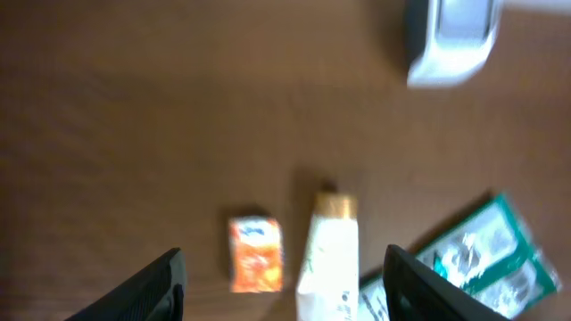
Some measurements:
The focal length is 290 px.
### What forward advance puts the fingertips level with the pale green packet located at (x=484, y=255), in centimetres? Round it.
20 centimetres.

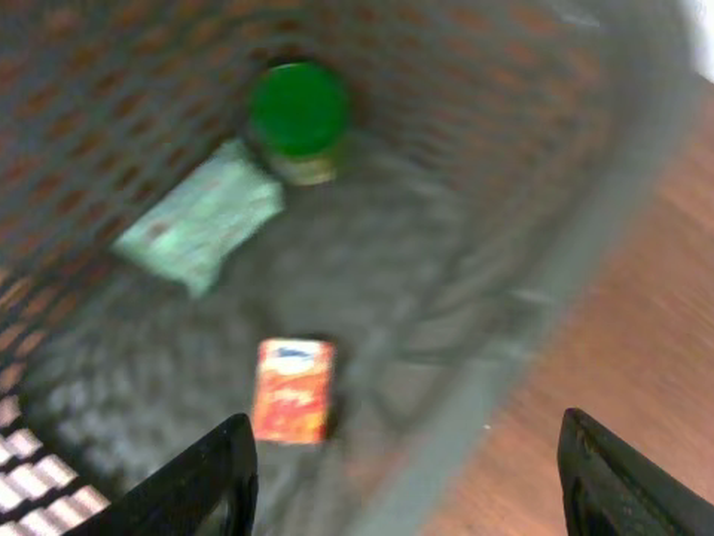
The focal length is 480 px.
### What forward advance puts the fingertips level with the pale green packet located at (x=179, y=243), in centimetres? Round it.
28 centimetres.

